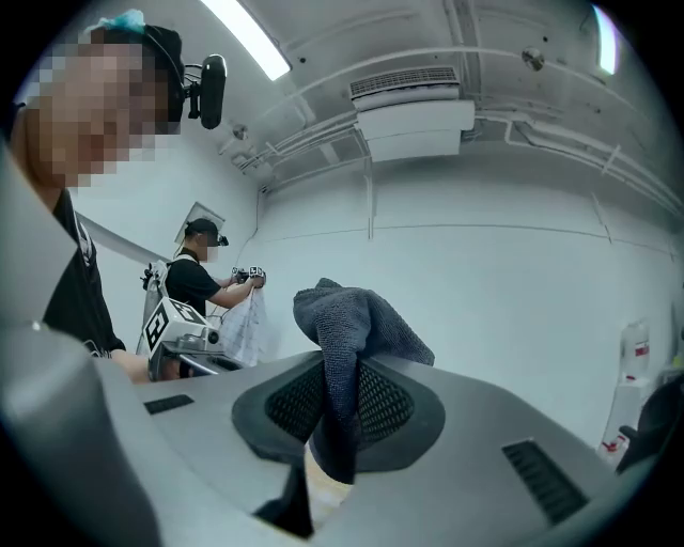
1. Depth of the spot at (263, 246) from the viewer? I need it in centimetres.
Approx. 203.0 centimetres.
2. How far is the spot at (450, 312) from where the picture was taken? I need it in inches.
Approx. 36.7 inches.
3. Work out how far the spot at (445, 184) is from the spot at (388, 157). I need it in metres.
Approx. 0.617 metres.
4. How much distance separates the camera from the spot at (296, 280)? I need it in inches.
Approx. 62.1 inches.
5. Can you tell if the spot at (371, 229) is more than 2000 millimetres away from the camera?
No.
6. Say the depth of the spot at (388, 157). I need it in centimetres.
Approx. 137.9 centimetres.
